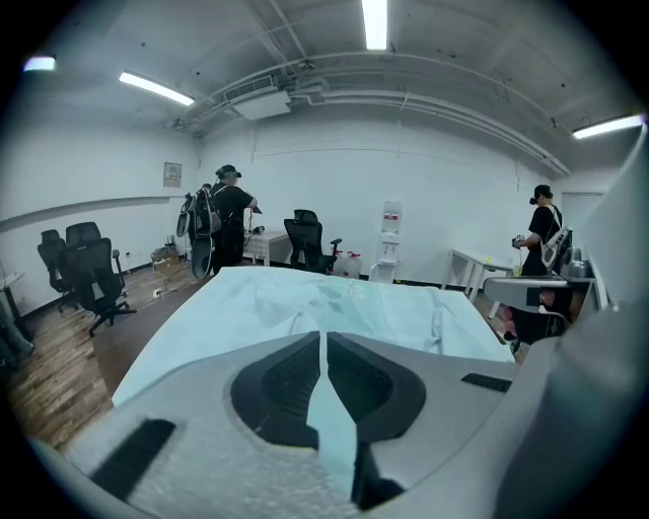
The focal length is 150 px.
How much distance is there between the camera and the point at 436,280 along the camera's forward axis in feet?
7.307

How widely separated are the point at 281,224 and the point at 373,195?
1.625 m

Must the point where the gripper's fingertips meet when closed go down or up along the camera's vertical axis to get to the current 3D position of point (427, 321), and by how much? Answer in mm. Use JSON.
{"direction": "down", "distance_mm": 158}

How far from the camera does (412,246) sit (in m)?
2.205

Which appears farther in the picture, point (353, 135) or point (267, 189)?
point (267, 189)

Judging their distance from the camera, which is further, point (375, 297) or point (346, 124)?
point (346, 124)

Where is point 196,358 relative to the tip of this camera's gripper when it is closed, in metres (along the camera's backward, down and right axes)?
(-0.138, 0.176, -0.297)

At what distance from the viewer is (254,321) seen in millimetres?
401

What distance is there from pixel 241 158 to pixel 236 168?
9.01 inches

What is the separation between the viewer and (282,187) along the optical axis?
2.489m

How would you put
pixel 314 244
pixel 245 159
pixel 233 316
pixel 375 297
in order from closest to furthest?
pixel 233 316 → pixel 375 297 → pixel 314 244 → pixel 245 159

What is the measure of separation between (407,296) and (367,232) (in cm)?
186.9

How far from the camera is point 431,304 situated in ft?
1.673

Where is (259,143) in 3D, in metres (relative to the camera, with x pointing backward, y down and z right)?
(-2.391, -2.168, -1.231)

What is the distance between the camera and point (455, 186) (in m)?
1.810

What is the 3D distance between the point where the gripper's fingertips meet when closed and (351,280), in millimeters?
593

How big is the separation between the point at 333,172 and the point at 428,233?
1.775m

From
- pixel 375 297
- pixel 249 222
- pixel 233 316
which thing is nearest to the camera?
pixel 233 316

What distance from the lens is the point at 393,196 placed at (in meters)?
2.103

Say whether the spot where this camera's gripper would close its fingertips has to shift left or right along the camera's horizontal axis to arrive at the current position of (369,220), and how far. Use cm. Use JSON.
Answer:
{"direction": "right", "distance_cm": 69.9}

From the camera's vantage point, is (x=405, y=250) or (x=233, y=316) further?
(x=405, y=250)

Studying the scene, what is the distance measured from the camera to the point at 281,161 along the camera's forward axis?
2.391 m

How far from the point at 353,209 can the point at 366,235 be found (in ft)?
1.514

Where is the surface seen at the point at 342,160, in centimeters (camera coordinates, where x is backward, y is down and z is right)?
(-217.1, -152.4, 28.9)

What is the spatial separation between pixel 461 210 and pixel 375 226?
1.447 metres

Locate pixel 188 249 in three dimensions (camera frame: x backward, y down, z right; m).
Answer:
(-2.747, -0.161, -3.016)

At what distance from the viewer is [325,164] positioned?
2.248 meters
